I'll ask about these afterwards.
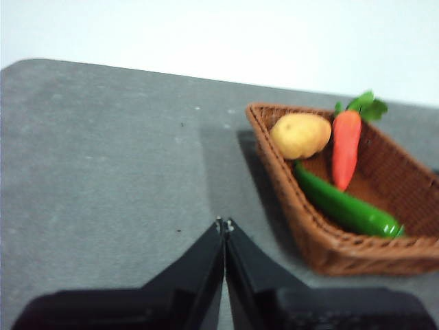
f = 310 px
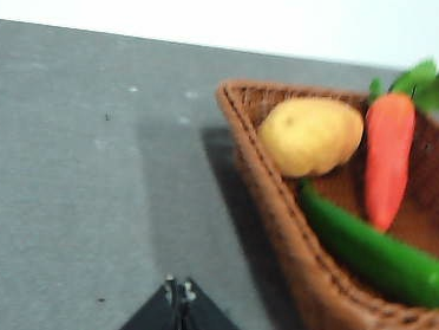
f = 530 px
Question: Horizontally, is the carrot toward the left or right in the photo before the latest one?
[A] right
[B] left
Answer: [A]

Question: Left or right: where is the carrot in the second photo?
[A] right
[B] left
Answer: [A]

